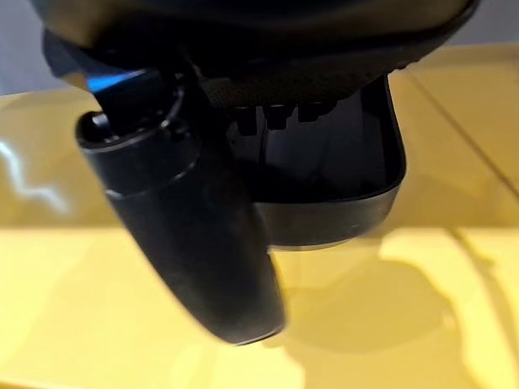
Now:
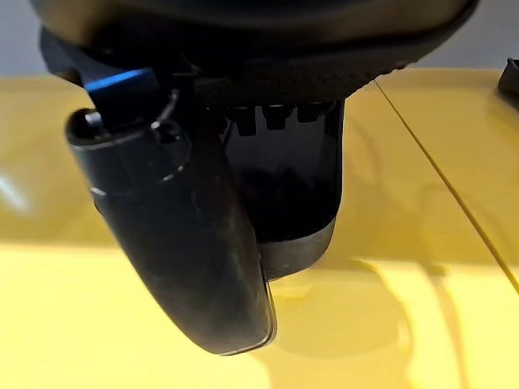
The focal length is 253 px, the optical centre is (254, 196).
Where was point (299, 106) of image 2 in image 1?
on the gripper
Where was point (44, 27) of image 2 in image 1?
on the gripper
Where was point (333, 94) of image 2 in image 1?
on the gripper
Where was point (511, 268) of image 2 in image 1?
out of view
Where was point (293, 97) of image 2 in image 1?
on the gripper
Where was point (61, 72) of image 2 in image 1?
on the gripper
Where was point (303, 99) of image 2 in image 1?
on the gripper
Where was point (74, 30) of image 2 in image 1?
on the gripper
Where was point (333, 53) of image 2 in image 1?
on the gripper
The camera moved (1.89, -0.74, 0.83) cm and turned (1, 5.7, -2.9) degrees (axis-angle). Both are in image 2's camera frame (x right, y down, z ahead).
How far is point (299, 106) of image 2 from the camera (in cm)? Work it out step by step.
Match in image 1: it moves with the camera, so can't triangulate
Depth ≈ 7.6 cm
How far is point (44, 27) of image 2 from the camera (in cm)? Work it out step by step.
Match in image 1: it moves with the camera, so can't triangulate
Depth ≈ 5.3 cm
